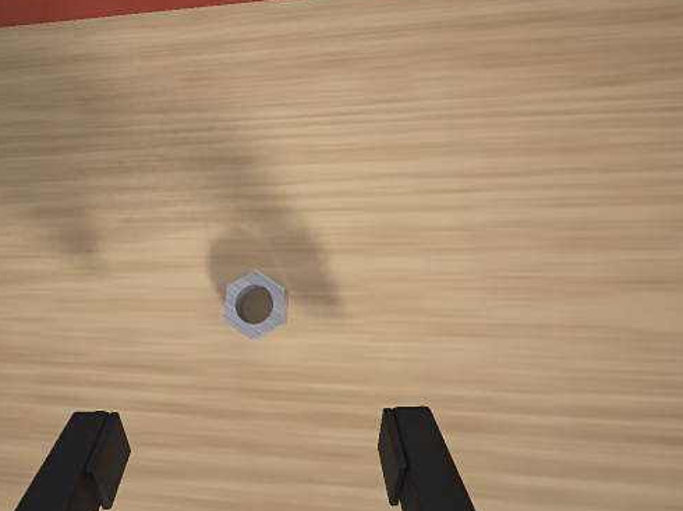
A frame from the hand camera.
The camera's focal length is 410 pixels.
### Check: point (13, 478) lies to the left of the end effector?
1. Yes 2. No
1. Yes

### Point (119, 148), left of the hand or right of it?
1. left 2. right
1. left

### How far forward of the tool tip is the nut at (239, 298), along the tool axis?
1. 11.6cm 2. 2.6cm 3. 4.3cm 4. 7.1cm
3. 4.3cm

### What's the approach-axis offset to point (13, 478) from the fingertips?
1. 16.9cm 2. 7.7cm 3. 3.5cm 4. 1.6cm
4. 1.6cm

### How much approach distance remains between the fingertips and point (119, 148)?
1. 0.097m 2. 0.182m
1. 0.097m

